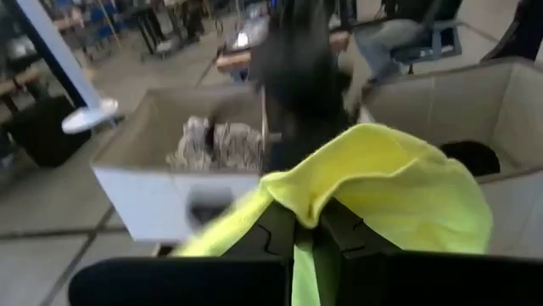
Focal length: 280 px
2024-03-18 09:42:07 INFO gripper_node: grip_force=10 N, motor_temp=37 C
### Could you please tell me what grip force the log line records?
The log line records a grip force of 10 N.

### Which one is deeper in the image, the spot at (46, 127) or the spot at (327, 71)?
the spot at (46, 127)

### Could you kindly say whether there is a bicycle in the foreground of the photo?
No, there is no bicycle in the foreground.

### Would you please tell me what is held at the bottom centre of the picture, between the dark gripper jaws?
It is a bright yellow piece of cloth.

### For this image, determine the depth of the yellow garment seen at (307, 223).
8.5 cm

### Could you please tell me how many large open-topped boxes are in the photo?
There are two large open-topped boxes.

